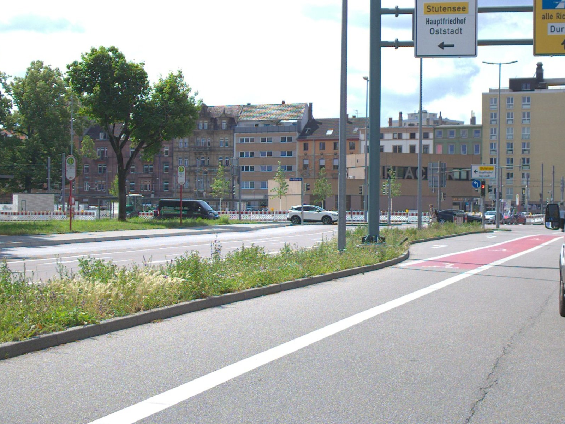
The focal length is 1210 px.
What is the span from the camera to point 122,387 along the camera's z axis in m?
9.17

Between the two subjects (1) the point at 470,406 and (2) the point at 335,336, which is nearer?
(1) the point at 470,406

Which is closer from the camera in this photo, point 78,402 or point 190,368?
point 78,402

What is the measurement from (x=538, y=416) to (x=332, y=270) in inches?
538

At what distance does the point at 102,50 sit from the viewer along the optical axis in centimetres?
7422

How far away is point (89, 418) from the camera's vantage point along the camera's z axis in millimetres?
7955

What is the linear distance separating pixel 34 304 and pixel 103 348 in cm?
142

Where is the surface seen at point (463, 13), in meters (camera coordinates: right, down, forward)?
(5.07, -5.50, 33.80)

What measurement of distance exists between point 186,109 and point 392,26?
42.7 metres

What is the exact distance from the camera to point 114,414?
809cm

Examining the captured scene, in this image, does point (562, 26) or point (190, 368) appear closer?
point (190, 368)

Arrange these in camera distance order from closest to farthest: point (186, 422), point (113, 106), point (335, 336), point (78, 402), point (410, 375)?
1. point (186, 422)
2. point (78, 402)
3. point (410, 375)
4. point (335, 336)
5. point (113, 106)

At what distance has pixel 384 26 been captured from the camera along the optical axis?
34.3m

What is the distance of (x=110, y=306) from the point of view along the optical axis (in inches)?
495

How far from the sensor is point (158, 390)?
897 centimetres

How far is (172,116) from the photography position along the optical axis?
2943 inches

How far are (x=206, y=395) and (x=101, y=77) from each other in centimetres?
6683

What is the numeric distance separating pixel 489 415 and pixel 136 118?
6635 cm

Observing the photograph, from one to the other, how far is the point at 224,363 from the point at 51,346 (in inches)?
66.0

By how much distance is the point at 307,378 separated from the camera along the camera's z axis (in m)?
9.94

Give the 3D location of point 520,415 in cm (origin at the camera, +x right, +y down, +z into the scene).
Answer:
(169, 143, 860)

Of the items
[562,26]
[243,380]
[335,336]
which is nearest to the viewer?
[243,380]

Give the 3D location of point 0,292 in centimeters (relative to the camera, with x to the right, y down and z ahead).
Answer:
(-316, 90, 1352)
